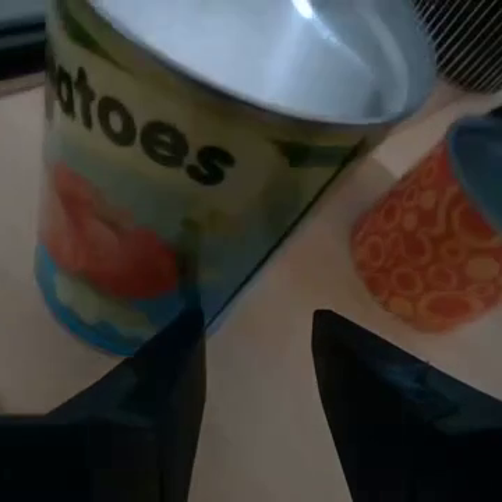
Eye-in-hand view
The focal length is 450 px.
lateral correction for the silvery-topped can located at [221, 98] (m) = left: 0.011
offset from gripper axis to the orange can located at [481, 225] (m) = right: 0.068, up: 0.017
viewer distance to the silvery-topped can located at [221, 98] (m) = 0.061
gripper line to the silvery-topped can located at [221, 98], vertical (wrist cam) (m) = up: 0.054
